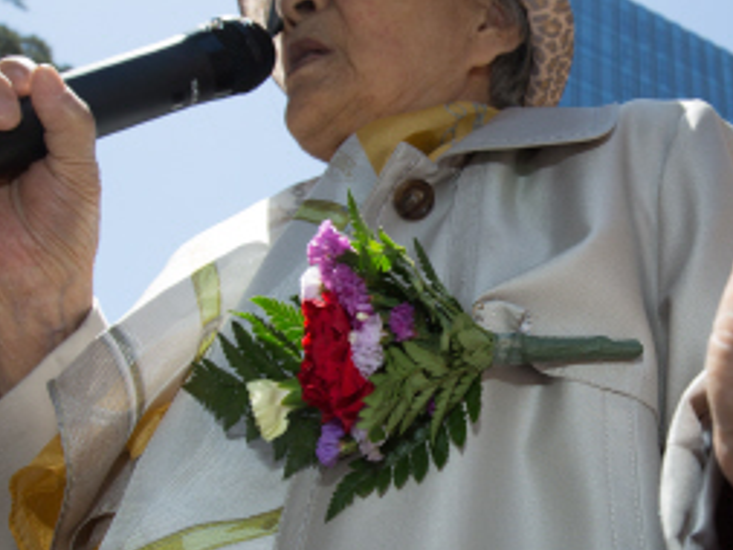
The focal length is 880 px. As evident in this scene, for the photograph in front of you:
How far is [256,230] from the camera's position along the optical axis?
192 centimetres

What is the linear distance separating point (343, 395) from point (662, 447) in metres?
0.43

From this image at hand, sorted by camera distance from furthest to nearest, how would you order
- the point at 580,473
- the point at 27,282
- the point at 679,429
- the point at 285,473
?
the point at 27,282 → the point at 285,473 → the point at 580,473 → the point at 679,429

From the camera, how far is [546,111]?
160 centimetres

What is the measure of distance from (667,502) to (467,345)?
423 mm

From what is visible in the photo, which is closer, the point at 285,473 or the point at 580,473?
the point at 580,473

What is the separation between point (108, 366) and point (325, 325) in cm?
42

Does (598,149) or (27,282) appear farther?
(27,282)

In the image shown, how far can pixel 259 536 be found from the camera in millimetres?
1268

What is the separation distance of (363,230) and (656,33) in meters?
44.3

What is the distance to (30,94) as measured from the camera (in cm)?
172

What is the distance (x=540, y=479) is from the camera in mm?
1067

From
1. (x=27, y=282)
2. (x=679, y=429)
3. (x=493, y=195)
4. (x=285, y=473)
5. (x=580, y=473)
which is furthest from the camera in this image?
(x=27, y=282)

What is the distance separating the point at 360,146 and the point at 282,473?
72 centimetres

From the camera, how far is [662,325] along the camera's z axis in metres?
1.18

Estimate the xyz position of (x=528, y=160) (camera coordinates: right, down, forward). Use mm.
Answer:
(288, -200, 1528)

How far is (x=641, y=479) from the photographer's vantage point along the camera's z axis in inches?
40.0

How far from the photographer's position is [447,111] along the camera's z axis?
1720mm

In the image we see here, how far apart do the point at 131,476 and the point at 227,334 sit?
0.29m

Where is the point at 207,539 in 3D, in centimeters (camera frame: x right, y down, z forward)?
(-21, 36, 127)

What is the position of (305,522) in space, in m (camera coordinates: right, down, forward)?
(-0.07, 0.32, 1.15)

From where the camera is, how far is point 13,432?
1.65m

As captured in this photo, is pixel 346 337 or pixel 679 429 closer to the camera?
pixel 679 429
